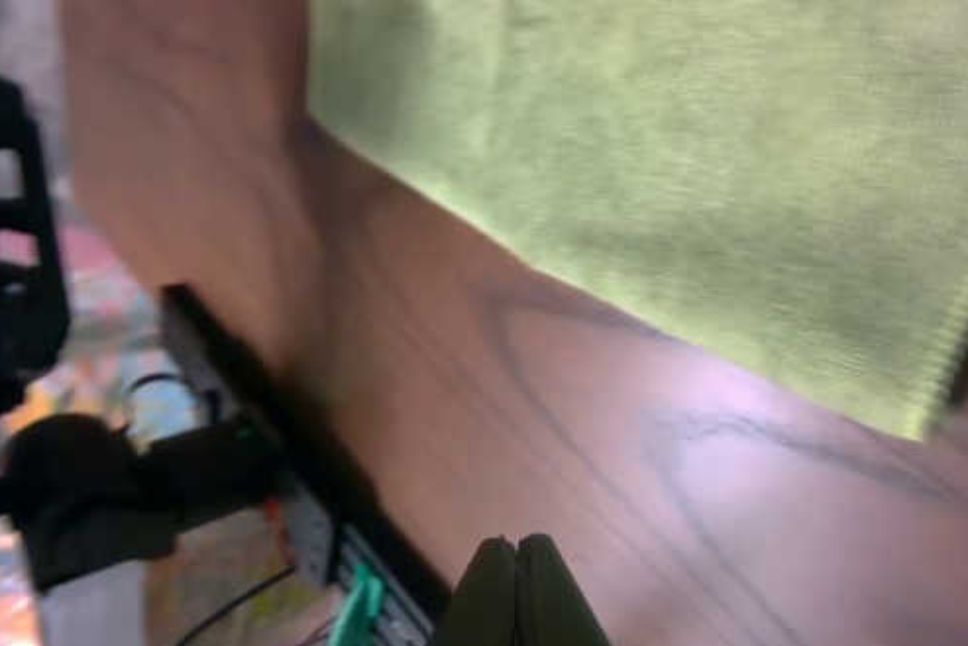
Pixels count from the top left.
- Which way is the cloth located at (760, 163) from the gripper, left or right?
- Right
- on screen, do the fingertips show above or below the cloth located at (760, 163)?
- Below
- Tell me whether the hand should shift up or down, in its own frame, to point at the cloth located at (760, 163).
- Up
